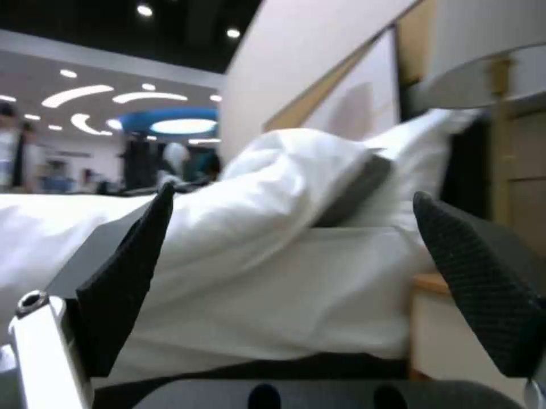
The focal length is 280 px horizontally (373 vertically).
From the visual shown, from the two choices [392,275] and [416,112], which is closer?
[392,275]

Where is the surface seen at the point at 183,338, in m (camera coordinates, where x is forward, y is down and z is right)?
(0.490, 0.179, -0.161)

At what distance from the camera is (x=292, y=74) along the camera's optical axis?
189.0 centimetres

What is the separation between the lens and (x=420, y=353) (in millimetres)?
641

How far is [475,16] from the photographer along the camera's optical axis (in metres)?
0.514

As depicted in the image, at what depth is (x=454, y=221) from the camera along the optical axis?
0.310 feet

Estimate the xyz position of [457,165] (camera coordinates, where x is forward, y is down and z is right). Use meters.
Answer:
(0.846, -0.090, 0.567)

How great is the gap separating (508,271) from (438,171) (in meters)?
0.849

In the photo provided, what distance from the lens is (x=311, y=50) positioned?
1649 mm

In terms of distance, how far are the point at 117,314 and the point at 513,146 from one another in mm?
961

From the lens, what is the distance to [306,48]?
170.4 cm

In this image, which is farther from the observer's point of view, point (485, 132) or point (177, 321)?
point (485, 132)

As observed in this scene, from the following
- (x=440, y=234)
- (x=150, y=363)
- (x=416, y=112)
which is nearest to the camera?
(x=440, y=234)

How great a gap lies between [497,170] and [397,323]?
36.2 centimetres

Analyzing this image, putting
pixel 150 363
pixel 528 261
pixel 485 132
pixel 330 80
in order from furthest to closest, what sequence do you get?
pixel 330 80
pixel 485 132
pixel 150 363
pixel 528 261

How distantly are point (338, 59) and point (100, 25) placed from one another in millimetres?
4200

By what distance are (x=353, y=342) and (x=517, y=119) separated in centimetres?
62.8

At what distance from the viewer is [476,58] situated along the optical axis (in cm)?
52.0

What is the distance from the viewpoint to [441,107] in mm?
694

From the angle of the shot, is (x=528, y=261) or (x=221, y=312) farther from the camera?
(x=221, y=312)

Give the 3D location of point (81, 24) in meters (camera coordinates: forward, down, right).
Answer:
(3.985, -1.971, -2.805)

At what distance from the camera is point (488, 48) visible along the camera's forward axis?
1.656 feet

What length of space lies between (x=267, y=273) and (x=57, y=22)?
4.975m
